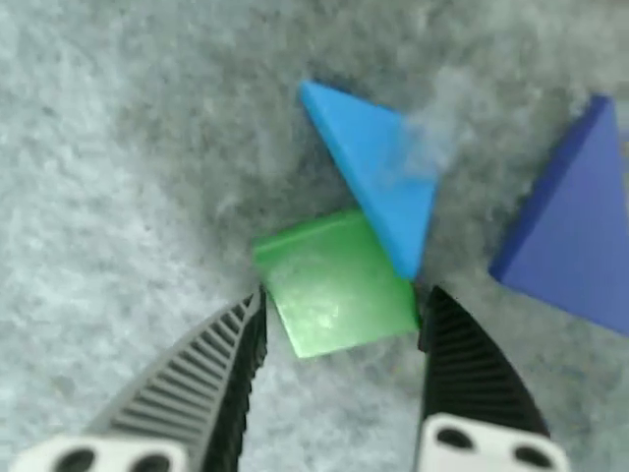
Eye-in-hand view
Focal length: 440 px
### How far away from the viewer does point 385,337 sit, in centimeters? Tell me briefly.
I'd say 13 cm.

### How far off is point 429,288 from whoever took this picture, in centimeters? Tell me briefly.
Roughly 12 cm.

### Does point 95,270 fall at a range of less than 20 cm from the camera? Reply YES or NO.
YES

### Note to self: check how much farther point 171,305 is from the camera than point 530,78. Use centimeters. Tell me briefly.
My estimate is 2 cm.

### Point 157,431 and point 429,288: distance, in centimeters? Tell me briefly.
My estimate is 8 cm.

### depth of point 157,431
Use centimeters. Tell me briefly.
Point 157,431 sits about 8 cm away.

